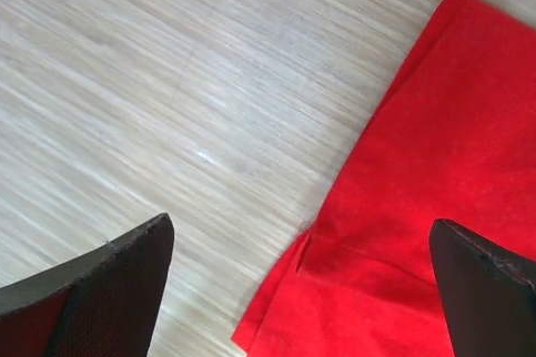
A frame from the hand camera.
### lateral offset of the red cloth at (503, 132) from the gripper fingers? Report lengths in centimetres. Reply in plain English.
The left-right offset of the red cloth at (503, 132) with respect to the end effector is 8.2 centimetres to the right.

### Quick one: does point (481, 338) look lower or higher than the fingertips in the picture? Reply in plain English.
In the picture, point (481, 338) appears lower than the fingertips.

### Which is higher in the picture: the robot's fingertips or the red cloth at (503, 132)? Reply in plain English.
In the picture, the red cloth at (503, 132) appears higher than the robot's fingertips.

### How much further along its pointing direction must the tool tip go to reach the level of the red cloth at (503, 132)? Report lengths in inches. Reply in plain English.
Moving straight along its axis, the tool tip reaches the level of the red cloth at (503, 132) after 1.9 inches.

